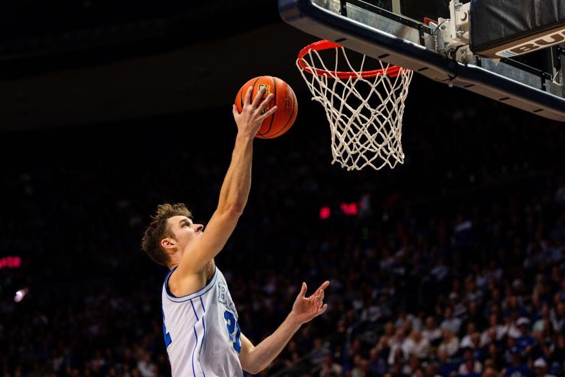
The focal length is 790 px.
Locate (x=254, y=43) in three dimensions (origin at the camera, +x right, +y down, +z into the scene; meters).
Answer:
(-0.52, -2.65, 14.52)

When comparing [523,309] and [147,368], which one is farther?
[147,368]

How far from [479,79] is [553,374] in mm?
4816

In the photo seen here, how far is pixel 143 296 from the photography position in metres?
14.6

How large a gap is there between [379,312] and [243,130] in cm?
817

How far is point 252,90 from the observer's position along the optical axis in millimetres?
3545

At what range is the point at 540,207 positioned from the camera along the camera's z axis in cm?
1112

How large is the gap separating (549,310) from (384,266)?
141 inches

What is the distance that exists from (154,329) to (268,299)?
2.02 m

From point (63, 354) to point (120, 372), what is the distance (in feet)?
6.30

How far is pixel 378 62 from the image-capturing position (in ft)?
17.8

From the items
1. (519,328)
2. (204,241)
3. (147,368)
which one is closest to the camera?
(204,241)

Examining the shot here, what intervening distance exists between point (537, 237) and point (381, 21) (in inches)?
288

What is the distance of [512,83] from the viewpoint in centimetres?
418

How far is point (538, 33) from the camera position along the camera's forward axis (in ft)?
12.0

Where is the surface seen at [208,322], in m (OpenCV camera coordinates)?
(-0.30, 0.55, 3.26)

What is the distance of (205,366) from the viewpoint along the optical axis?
321 cm

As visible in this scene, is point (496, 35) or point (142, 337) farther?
point (142, 337)

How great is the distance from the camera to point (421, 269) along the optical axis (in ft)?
36.9

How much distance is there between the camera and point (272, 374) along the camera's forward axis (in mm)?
10923

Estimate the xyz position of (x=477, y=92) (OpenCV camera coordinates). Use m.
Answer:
(1.03, -0.51, 4.19)

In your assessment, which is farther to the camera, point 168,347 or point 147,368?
point 147,368

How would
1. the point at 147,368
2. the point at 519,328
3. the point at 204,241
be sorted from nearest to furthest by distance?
the point at 204,241 < the point at 519,328 < the point at 147,368
